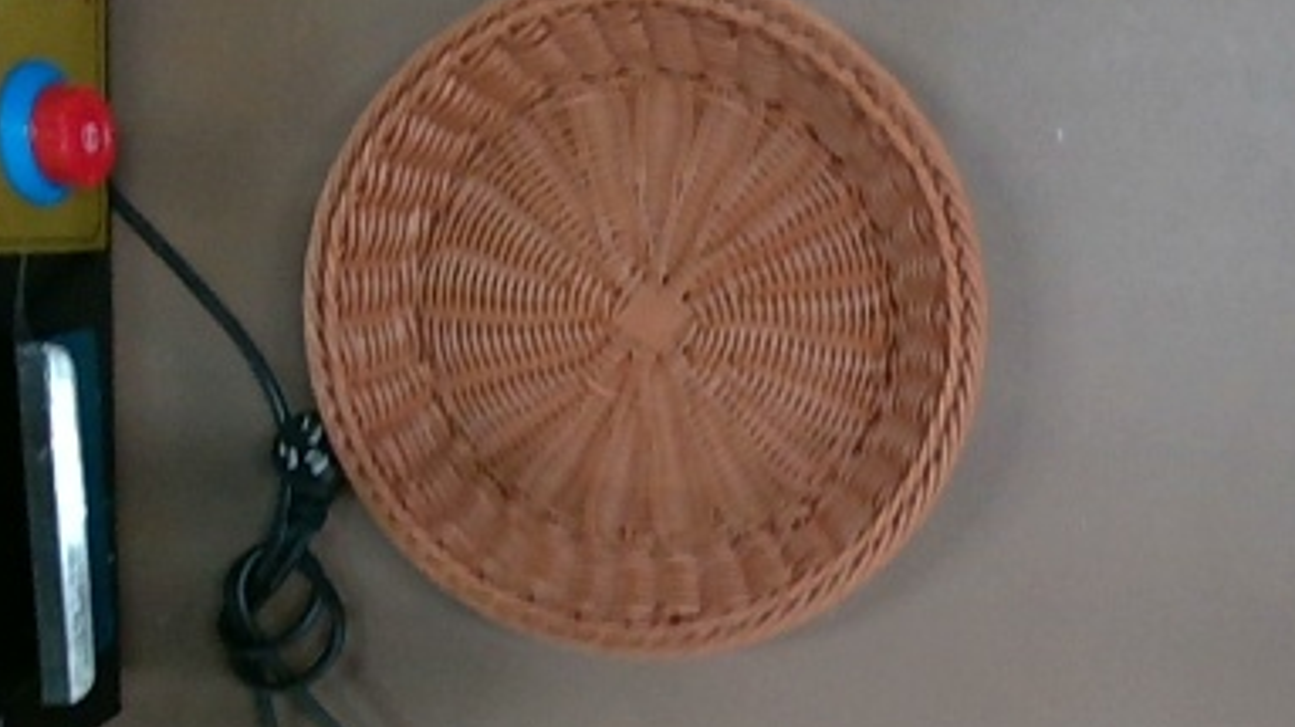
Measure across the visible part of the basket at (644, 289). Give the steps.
Real size ≈ 28.9 cm
Opposite edges: (305, 312), (982, 312)
Apparent size = 982 - 305 = 677 px
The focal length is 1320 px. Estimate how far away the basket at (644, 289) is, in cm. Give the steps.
Distance = focal length · real size / apparent size = 1320 · 28.9 / 677 = 56.3 cm
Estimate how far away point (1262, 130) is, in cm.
58.9
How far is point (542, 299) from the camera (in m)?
0.60
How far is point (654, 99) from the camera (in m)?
0.58
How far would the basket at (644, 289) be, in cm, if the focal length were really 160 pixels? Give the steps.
Distance = focal length · real size / apparent size = 160 · 28.9 / 677 = 6.8 cm
